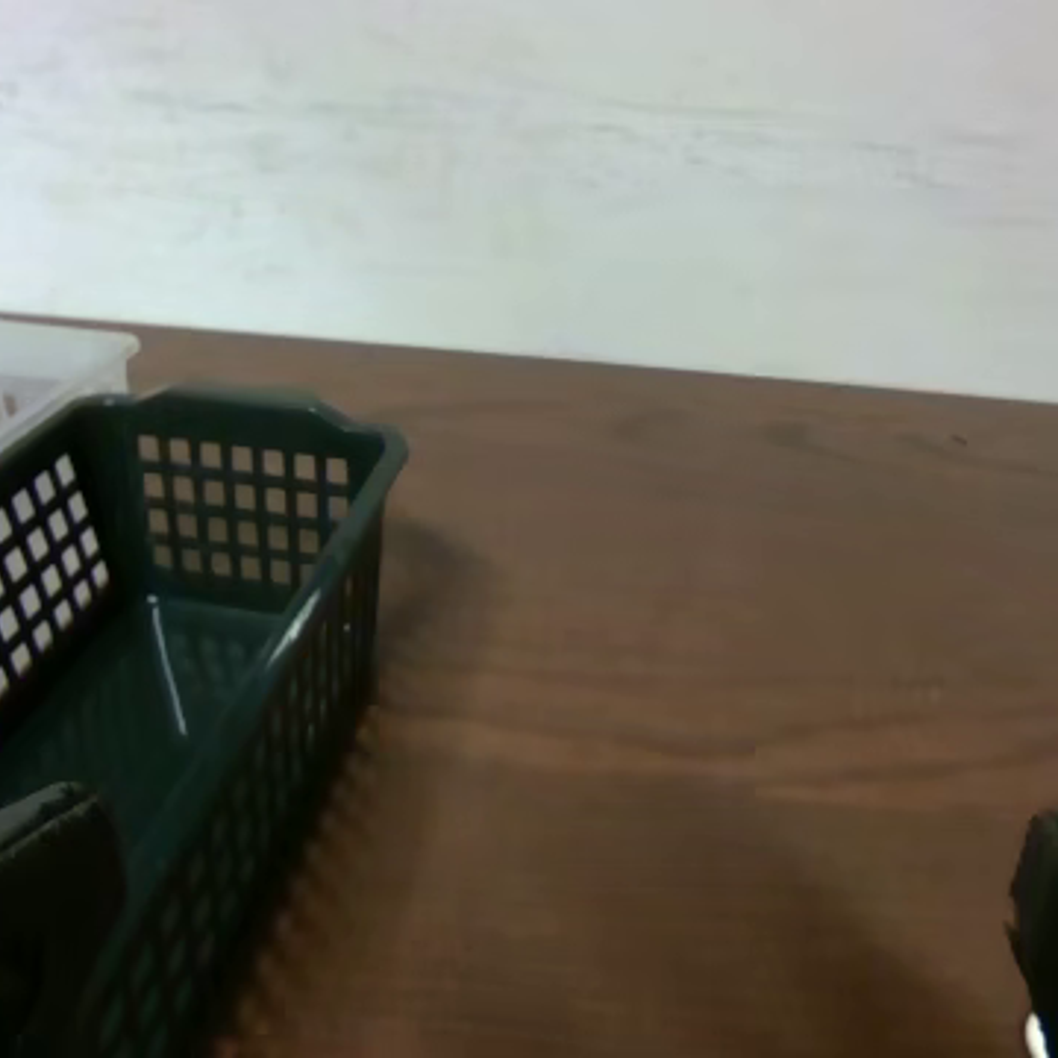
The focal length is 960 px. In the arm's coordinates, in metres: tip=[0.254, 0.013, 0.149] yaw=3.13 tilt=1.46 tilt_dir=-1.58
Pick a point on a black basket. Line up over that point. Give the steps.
Black basket: at (101, 633)
Spot straight below the gripper: below the image
Error right in the image ~ -0.178 m
Error up in the image ~ 0.228 m
Image right, in the arm's axes = (cos(yaw), sin(yaw)) = (cos(3.13), sin(3.13)) = (-1.000, 0.012)
Image up, in the arm's axes = (-sin(yaw), cos(yaw)) = (-0.012, -1.000)
Move = error right * image right + error up * image up = -0.178 * (-1.000, 0.012) + 0.228 * (-0.012, -1.000) = (0.175, -0.230) m
New position = tip + move = (0.254, 0.013) + (0.175, -0.230) = (0.429, -0.217) m
Distance to move = sqrt(0.175**2 + (-0.230)**2) = 0.289 m
Lined up to begin with (within 0.02 m)? 0.289 >= 0.02, so no
